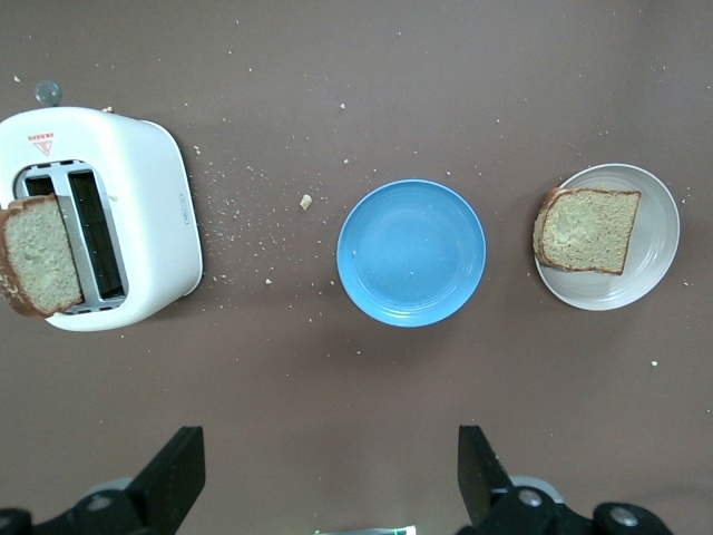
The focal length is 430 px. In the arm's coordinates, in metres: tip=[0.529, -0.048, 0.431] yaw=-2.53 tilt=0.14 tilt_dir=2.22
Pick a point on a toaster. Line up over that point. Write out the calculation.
Toaster: pixel (113, 167)
Where the gripper would land: (350, 245)
Gap right in the image ≈ -0.222 m
Gap up in the image ≈ 0.105 m
Image right, in the arm's axes = (cos(yaw), sin(yaw)) = (cos(-2.53), sin(-2.53)) = (-0.819, -0.574)
Image up, in the arm's axes = (-sin(yaw), cos(yaw)) = (0.574, -0.819)
Move = gap right * image right + gap up * image up = -0.222 * (-0.819, -0.574) + 0.105 * (0.574, -0.819) = (0.242, 0.041) m
New position = tip + move = (0.529, -0.048) + (0.242, 0.041) = (0.771, -0.007) m
Distance to move = sqrt(0.242^2 + 0.041^2) = 0.245 m
Lined up before the move (within 0.02 m)? 0.245 >= 0.02, so no
